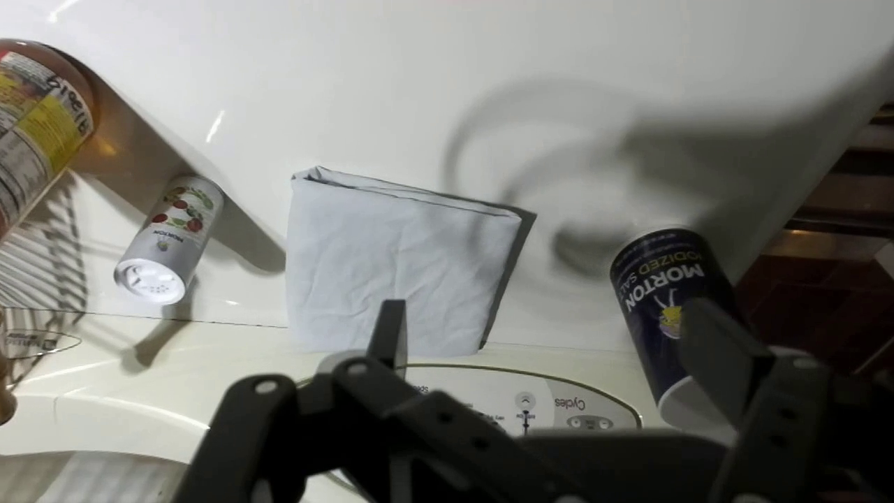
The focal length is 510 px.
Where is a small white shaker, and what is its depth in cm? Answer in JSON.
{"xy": [171, 238], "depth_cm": 32.2}
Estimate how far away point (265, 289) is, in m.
0.454
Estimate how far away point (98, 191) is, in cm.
37.6
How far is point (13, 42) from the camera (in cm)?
29.1
